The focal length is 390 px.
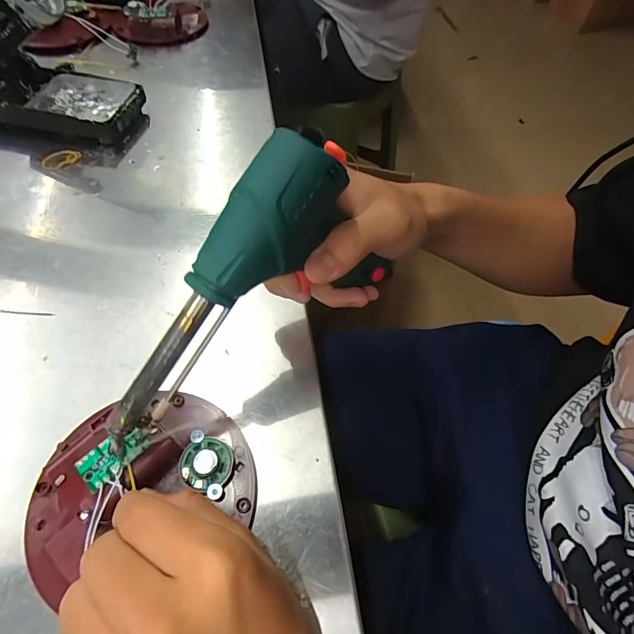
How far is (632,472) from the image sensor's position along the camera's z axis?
0.275 meters

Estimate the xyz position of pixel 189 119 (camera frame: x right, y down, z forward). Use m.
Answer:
(-0.140, -0.217, 0.432)

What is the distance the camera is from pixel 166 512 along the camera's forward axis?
0.538 feet

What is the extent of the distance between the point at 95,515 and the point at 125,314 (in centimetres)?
14.1

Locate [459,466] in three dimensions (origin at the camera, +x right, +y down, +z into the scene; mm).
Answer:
(144, 151, 398)

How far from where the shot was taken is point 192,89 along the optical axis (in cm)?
45.6

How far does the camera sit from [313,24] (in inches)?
34.70

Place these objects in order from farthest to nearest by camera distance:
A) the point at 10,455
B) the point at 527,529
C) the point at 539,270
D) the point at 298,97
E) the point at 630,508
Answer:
1. the point at 298,97
2. the point at 539,270
3. the point at 527,529
4. the point at 630,508
5. the point at 10,455

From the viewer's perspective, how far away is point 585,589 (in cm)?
26.4

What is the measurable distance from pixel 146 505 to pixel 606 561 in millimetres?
307

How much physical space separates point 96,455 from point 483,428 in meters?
0.347

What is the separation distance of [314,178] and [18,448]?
239 mm

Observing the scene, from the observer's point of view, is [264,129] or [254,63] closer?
[264,129]

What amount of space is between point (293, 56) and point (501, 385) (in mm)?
872

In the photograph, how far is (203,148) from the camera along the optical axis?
401 mm

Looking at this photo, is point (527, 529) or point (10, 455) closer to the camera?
point (10, 455)

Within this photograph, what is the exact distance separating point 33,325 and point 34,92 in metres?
0.299

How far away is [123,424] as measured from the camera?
0.636 feet

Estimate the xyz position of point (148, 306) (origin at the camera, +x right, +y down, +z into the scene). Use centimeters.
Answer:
(-12.8, -0.8, 29.9)

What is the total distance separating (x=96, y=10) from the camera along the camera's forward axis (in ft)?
1.750

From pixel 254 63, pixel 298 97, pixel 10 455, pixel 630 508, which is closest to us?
pixel 10 455

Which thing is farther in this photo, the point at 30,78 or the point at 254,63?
the point at 254,63

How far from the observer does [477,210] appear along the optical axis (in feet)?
1.006
